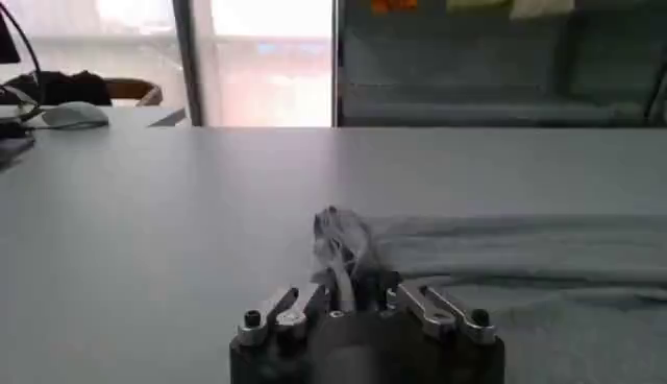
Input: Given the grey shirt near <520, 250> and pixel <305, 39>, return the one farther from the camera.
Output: Pixel <305, 39> is farther.
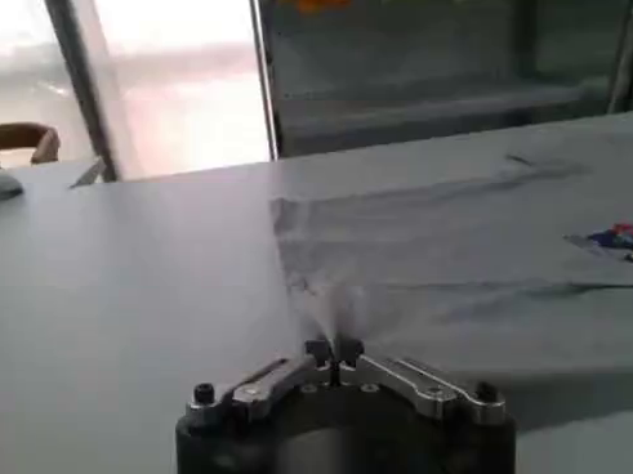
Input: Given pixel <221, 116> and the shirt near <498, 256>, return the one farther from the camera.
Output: Pixel <221, 116> is farther.
